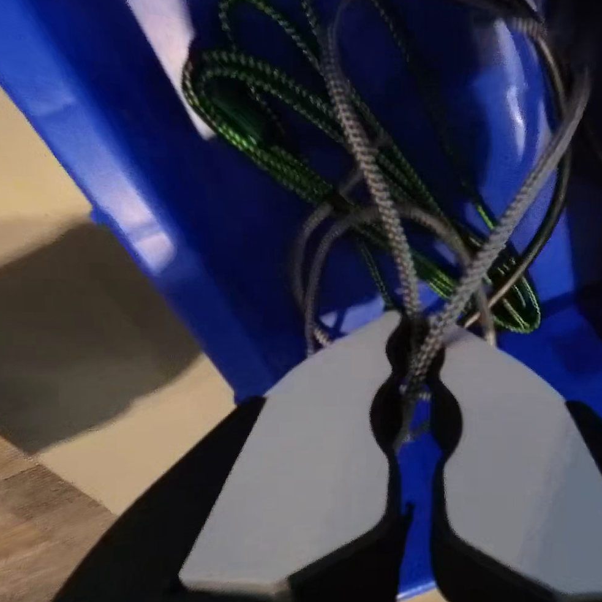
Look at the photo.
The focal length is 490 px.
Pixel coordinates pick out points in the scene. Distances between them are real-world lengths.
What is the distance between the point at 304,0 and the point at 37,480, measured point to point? 1358 mm
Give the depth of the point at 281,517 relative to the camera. 72 mm
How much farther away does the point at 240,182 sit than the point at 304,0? 33 mm
